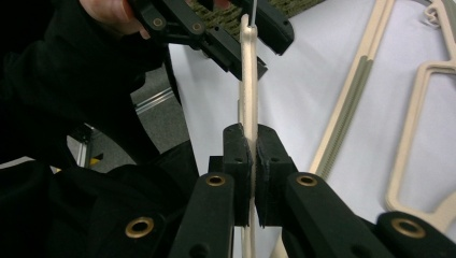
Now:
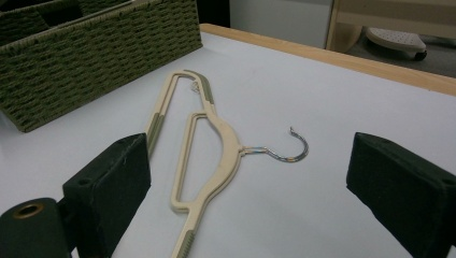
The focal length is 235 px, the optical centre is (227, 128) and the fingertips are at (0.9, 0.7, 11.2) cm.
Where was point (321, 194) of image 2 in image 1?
out of view
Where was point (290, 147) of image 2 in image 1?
out of view
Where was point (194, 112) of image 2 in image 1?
[430, 63]
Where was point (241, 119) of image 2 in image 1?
out of view
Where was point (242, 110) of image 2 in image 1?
out of view
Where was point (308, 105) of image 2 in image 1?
out of view
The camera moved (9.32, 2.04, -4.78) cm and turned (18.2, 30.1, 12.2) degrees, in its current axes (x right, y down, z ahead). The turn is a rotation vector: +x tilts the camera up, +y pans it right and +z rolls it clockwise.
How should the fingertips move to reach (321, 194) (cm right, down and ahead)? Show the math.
Match in image 1: out of view, so can't triangulate
Depth by eye ≈ 23.3 cm
Right of the camera = (x − centre x) × depth / focal length = (321 − 227) × 23.3 / 235 = 9.3 cm
Down from the camera = (y − centre y) × depth / focal length = (194 − 128) × 23.3 / 235 = 6.5 cm
Offset = (right, down, depth) − fingertips = (9.3, 6.5, 23.3) − (0.9, 0.7, 11.2) = (8.4, 5.8, 12.1) cm
Is that point where the fingertips would close? no
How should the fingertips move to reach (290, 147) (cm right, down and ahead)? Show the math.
Match in image 1: out of view, so can't triangulate
Depth by eye ≈ 28.2 cm
Right of the camera = (x − centre x) × depth / focal length = (290 − 227) × 28.2 / 235 = 7.6 cm
Down from the camera = (y − centre y) × depth / focal length = (147 − 128) × 28.2 / 235 = 2.3 cm
Offset = (right, down, depth) − fingertips = (7.6, 2.3, 28.2) − (0.9, 0.7, 11.2) = (6.7, 1.6, 17.0) cm
Is that point where the fingertips would close? no
